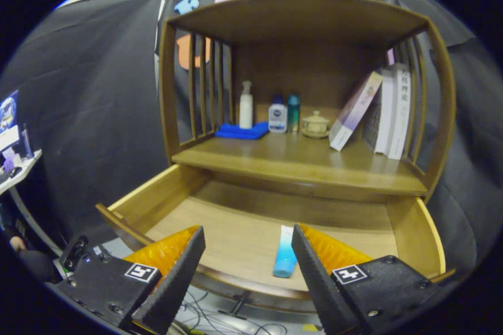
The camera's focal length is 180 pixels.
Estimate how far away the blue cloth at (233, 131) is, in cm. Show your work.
Real size ≈ 16.0 cm
Opposite edges: (216, 132), (267, 130)
Size in the image = √((267 - 216)² + (132 - 130)²) = 51 px
Depth = focal length · real size / size in the image = 180 · 16.0 / 51 = 56.5 cm
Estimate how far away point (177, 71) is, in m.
0.923
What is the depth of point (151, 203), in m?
0.308
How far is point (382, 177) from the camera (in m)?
0.270
